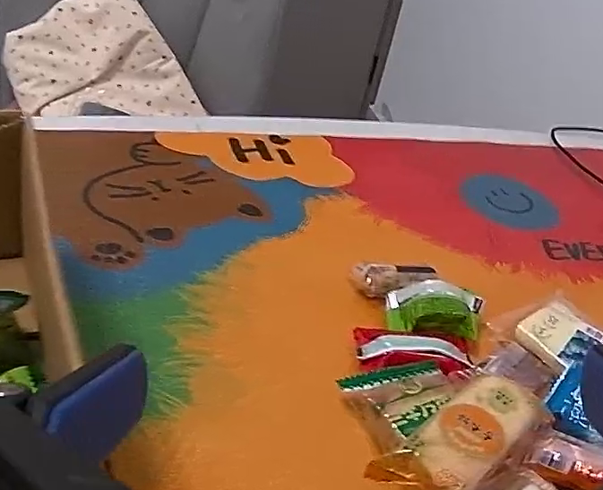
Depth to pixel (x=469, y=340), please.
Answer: 40.7 cm
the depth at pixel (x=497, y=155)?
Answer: 65.5 cm
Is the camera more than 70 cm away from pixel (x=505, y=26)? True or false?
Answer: true
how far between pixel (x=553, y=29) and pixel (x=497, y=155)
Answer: 88.5 cm
